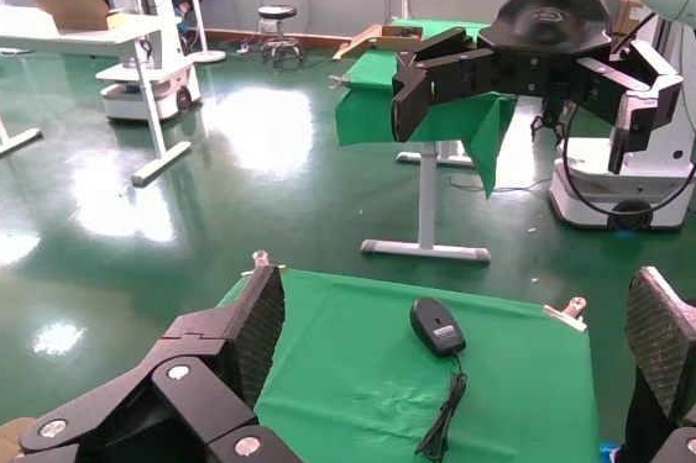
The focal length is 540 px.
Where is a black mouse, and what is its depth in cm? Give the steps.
Pixel: (438, 325)
Endpoints: (419, 339), (452, 316)
Size in pixels = sqrt((452 - 419)^2 + (339 - 316)^2) = 40 px
Real size ≈ 6.0 cm
Depth = focal length * real size / size in pixels = 540 * 6.0 / 40 = 81.0 cm
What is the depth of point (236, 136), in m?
3.291
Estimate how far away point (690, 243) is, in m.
2.493
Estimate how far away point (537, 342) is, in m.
0.821
